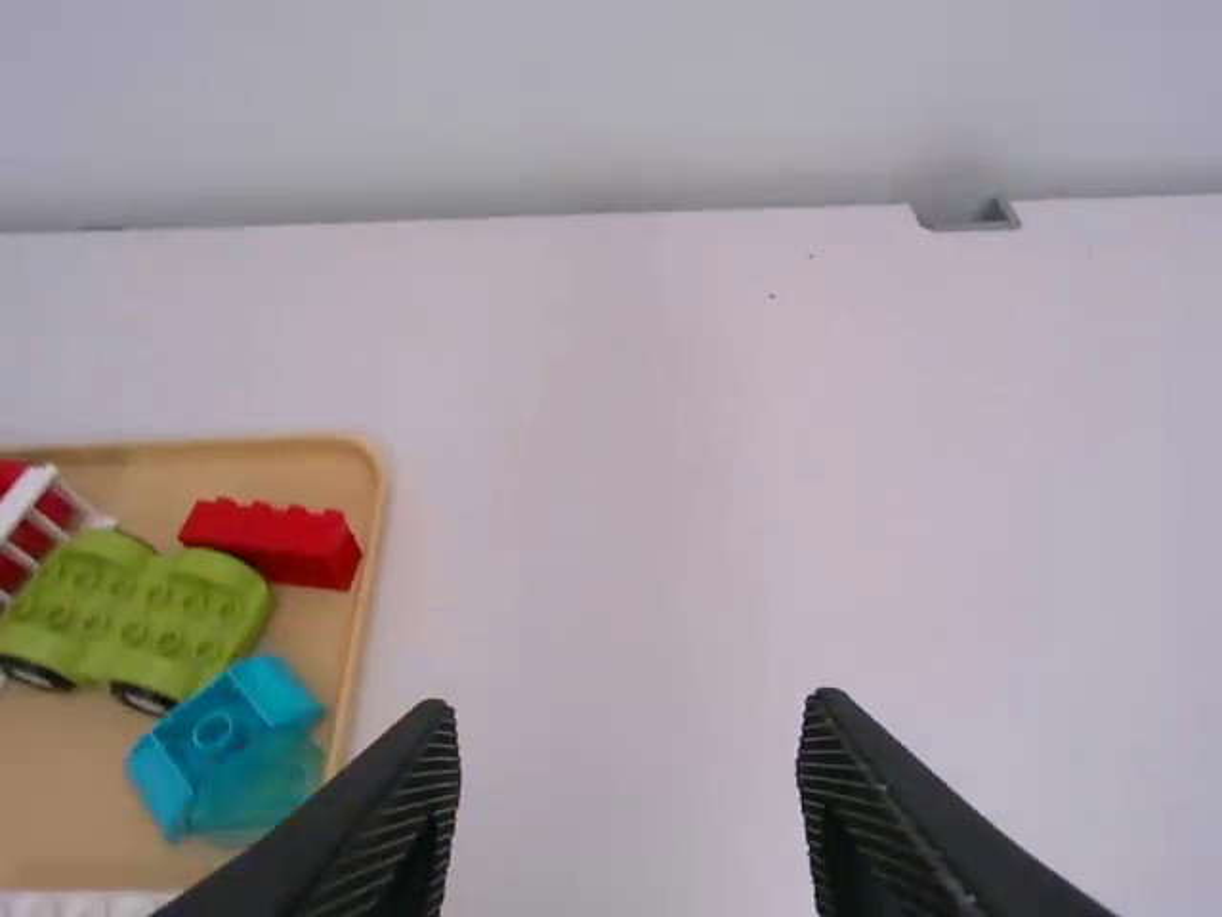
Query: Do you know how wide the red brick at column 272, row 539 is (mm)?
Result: 30 mm
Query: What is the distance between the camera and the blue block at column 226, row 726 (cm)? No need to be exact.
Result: 26 cm
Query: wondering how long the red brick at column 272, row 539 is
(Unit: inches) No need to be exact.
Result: 3 in
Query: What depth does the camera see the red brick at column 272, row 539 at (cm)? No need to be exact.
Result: 30 cm
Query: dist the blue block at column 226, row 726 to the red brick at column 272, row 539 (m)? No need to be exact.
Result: 0.07 m
